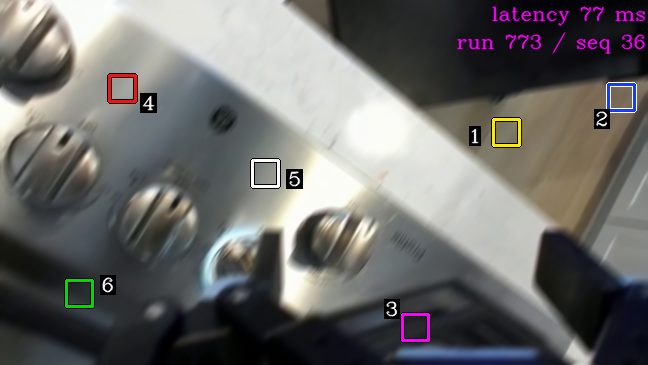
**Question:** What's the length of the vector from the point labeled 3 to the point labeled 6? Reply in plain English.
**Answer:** About 222 mm apart.

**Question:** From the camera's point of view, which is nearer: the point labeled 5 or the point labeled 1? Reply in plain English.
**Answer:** The point labeled 5 is closer.

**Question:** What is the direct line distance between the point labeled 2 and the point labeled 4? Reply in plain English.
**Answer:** My estimate is 2155 mm.

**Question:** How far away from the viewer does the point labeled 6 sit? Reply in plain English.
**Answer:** Its depth is about 295 mm.

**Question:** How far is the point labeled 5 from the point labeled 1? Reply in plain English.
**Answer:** ~1583 mm

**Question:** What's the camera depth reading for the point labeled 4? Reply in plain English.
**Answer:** Looks like 277 mm.

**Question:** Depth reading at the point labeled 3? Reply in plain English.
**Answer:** About 326 mm.

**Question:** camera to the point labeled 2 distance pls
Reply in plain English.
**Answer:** Looks like 1947 mm.

